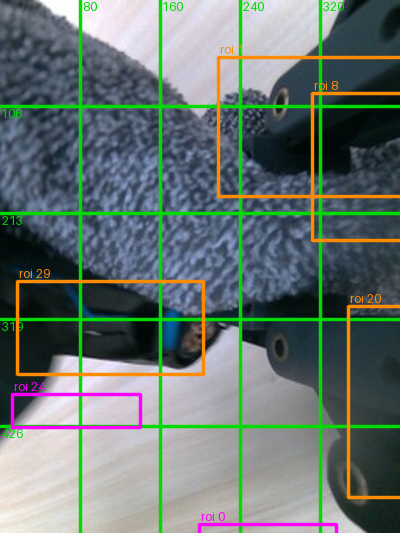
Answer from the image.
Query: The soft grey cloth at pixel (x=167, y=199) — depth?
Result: Looks like 3 inches.
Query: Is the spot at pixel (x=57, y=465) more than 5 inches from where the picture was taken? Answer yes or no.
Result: yes
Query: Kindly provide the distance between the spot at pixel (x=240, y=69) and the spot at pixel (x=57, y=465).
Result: roughly 12 inches
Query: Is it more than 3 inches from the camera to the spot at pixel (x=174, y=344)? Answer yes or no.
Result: yes
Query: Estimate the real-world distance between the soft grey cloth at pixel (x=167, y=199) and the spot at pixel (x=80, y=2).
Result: Just about 12 inches.
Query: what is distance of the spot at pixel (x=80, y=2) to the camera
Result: About 11 inches.
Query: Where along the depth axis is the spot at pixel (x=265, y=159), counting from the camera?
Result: Maybe 3 inches.
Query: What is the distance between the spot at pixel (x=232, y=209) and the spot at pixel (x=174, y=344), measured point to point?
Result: Roughly 2 inches.
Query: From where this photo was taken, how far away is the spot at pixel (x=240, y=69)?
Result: It's roughly 8 inches from the lens.
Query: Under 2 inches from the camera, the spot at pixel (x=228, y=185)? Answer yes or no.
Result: no
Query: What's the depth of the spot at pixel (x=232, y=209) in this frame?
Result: Approximately 3 inches.
